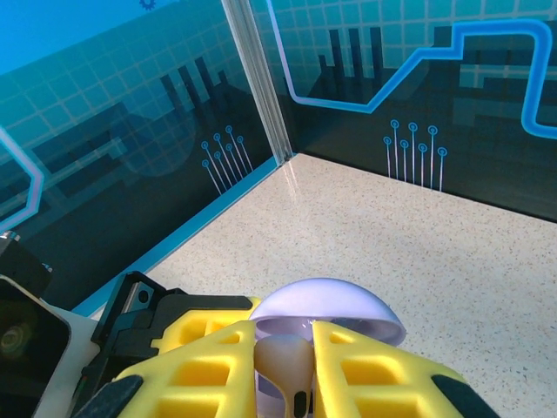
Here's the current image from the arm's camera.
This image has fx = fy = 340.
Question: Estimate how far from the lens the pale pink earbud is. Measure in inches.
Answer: The z-distance from the camera to the pale pink earbud is 3.3 in.

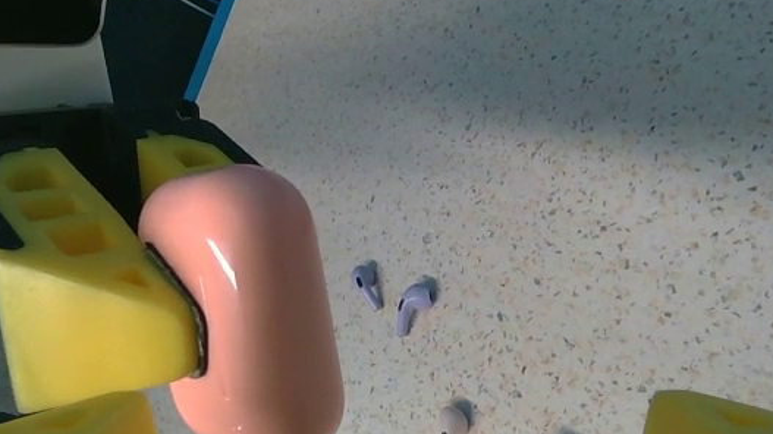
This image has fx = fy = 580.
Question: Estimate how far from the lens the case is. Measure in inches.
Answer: The z-distance from the camera to the case is 3.9 in.

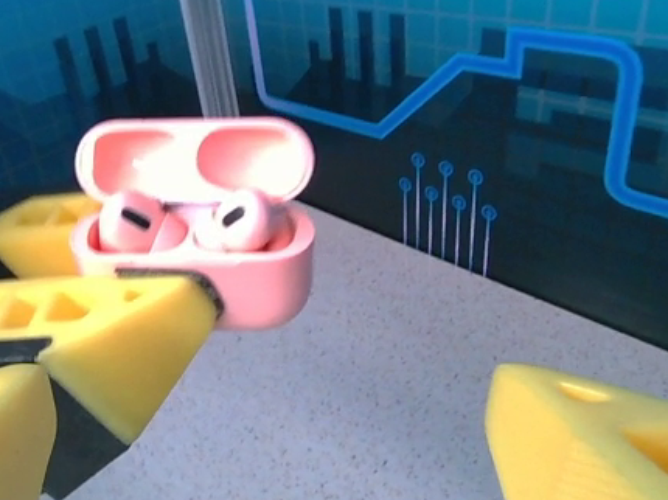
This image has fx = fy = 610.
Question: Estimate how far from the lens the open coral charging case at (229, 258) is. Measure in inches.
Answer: The z-distance from the camera to the open coral charging case at (229, 258) is 5.6 in.

